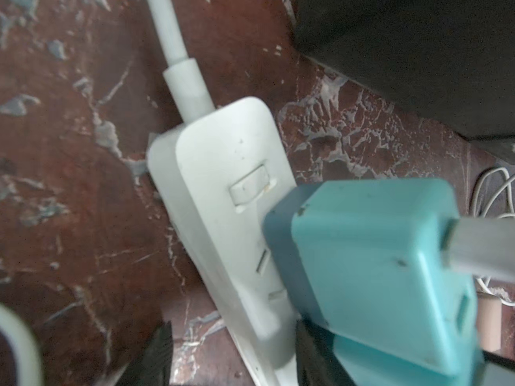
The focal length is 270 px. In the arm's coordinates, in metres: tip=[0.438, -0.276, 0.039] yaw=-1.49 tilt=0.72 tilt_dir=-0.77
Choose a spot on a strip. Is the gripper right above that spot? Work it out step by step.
Strip: at (222, 176)
Spot straight below the gripper: (222, 325)
Offset right in the picture ~ -0.010 m
Offset up in the picture ~ 0.052 m
Picture right, in the arm's axes = (cos(yaw), sin(yaw)) = (cos(-1.49), sin(-1.49)) = (0.081, -0.997)
Picture up, in the arm's axes = (-sin(yaw), cos(yaw)) = (0.997, 0.081)
Move = offset right * picture right + offset up * picture up = -0.010 * (0.081, -0.997) + 0.052 * (0.997, 0.081) = (0.051, 0.014) m
New position = tip + move = (0.438, -0.276) + (0.051, 0.014) = (0.489, -0.262) m
Length of the move = sqrt(0.051**2 + 0.014**2) = 0.053 m
Lined up (within 0.02 m)? 0.053 >= 0.02, so no
